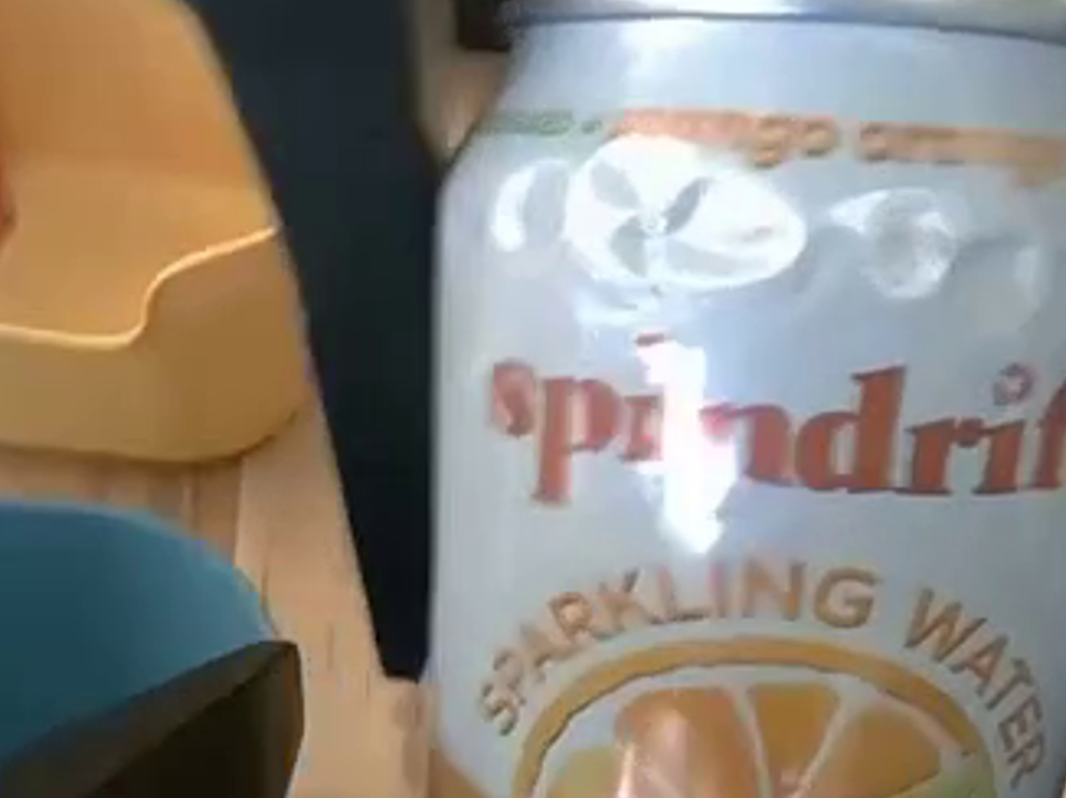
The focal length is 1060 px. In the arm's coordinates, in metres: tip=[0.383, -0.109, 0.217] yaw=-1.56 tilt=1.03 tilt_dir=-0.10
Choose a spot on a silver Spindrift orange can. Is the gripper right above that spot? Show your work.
Silver Spindrift orange can: at (779, 600)
Where the gripper would land: (703, 692)
Error right in the picture ≈ -0.005 m, after correcting for the viewing angle (in raw pixels, the point is right of the landing spot)
Error up in the picture ≈ -0.013 m, after correcting for the viewing angle (in raw pixels, the point is above the landing spot)
Picture right, in the arm's axes = (cos(yaw), sin(yaw)) = (cos(-1.56), sin(-1.56)) = (0.011, -1.000)
Picture up, in the arm's axes = (-sin(yaw), cos(yaw)) = (1.000, 0.011)
Move = error right × picture right + error up × picture up = -0.005 × (0.011, -1.000) + (-0.013) × (1.000, 0.011) = (-0.013, 0.005) m
Goal = tip + move = (0.383, -0.109) + (-0.013, 0.005) = (0.370, -0.104) m
Distance to move = √((-0.013)² + 0.005²) = 0.014 m
Lined up (within 0.02 m)? 0.014 < 0.02, so yes
